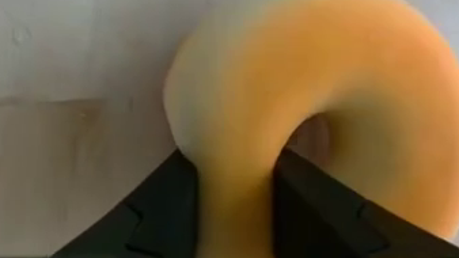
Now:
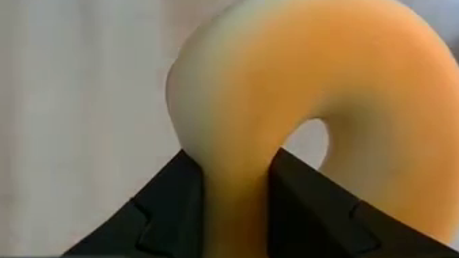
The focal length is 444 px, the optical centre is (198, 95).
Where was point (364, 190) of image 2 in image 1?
moved
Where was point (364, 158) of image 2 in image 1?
moved
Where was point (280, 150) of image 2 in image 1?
on the gripper
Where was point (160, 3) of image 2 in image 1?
out of view
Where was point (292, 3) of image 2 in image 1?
moved
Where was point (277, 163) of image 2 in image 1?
on the gripper
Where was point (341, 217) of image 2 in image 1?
on the gripper
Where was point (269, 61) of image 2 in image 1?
moved
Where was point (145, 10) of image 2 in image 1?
out of view
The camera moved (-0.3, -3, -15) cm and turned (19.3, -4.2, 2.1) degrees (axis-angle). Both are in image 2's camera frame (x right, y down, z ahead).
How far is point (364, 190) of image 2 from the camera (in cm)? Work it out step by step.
In image 1: it moved, so can't triangulate
Depth ≈ 10.2 cm
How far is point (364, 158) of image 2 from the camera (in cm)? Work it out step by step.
In image 1: it moved, so can't triangulate
Depth ≈ 10.2 cm
